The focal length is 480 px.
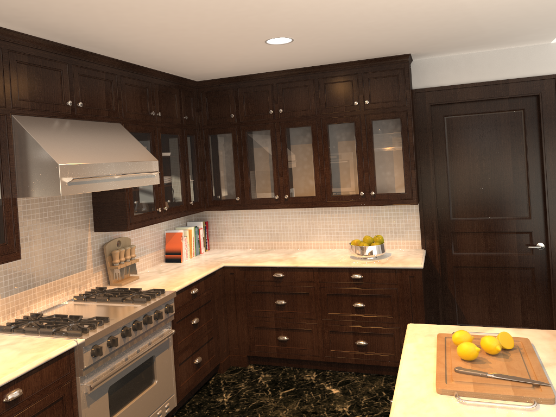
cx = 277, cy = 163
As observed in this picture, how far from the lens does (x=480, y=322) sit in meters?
4.23

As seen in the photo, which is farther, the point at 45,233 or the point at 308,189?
the point at 308,189

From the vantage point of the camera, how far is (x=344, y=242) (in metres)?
4.50

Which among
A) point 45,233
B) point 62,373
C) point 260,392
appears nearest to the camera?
point 62,373

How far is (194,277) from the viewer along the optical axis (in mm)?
3755

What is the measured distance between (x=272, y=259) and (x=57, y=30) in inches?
99.2

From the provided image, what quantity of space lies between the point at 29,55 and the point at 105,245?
1522 millimetres

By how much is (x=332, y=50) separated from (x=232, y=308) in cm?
236

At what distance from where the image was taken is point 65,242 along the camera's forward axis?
10.9ft

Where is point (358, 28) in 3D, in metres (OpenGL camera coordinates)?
(0.51, 0.86, -3.07)

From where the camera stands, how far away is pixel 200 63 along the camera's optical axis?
3817mm

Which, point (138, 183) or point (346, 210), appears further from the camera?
point (346, 210)

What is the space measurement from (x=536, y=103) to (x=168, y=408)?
3715 millimetres

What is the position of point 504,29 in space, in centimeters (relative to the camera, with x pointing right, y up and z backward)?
(158, 93, -335)

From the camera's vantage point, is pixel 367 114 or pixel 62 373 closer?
pixel 62 373

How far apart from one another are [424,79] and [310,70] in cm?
101

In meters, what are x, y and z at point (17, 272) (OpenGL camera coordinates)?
(-1.59, -0.67, -2.93)

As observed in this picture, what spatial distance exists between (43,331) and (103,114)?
1434 millimetres

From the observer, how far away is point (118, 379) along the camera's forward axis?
281 cm

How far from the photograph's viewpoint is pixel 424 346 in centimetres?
215

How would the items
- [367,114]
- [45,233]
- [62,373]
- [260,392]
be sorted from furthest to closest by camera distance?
1. [367,114]
2. [260,392]
3. [45,233]
4. [62,373]

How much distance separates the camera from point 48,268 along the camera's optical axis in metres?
3.16

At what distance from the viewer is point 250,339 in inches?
165
